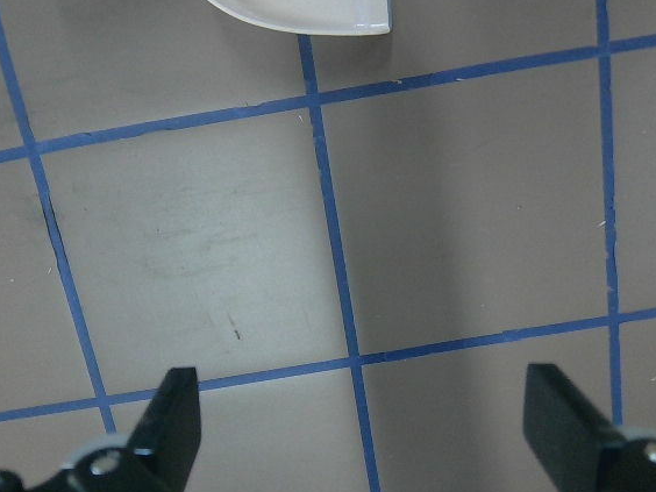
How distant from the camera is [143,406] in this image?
20.10 inches

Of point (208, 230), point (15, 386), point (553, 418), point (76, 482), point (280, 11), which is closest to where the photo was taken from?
point (76, 482)

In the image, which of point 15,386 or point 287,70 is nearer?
point 287,70

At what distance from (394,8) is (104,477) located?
417 millimetres

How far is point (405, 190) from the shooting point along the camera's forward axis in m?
0.465

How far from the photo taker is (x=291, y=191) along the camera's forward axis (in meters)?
0.463

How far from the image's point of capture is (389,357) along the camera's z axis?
1.654ft

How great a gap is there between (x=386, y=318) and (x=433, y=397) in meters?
0.092

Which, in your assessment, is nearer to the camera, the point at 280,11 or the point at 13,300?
the point at 280,11

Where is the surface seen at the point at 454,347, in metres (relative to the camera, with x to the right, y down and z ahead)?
(0.116, 0.093, 0.503)

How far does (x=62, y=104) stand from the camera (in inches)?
17.34

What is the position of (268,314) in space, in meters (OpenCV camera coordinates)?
(-0.054, 0.062, 0.490)

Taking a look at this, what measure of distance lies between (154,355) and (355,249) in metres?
0.208

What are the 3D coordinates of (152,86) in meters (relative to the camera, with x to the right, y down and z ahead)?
(-0.143, -0.130, 0.439)

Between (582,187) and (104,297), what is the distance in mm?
429

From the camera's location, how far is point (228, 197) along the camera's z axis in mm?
463

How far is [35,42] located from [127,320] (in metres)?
0.243

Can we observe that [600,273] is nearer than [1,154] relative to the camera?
No

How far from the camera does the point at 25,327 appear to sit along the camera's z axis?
1.602 feet

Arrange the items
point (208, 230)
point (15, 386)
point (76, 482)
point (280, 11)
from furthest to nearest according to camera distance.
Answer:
point (15, 386) > point (208, 230) > point (280, 11) > point (76, 482)

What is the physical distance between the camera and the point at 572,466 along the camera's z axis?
0.116 metres

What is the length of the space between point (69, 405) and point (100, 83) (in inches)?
11.68

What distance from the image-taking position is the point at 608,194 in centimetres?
47.0
